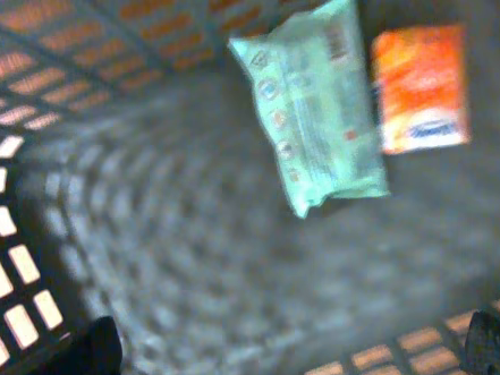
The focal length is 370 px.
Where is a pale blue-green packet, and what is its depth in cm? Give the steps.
Location: (303, 61)
Endpoints: (266, 132), (368, 94)
Span in the image = sqrt((368 - 266)**2 + (132 - 94)**2) = 109 px
True span ~ 6.7 cm
Depth = focal length * true span / span in the image = 370 * 6.7 / 109 = 22.7 cm
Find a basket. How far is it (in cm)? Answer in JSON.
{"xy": [111, 211], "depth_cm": 26.9}
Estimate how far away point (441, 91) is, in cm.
22.7
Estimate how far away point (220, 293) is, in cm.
27.8
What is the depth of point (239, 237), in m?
0.271
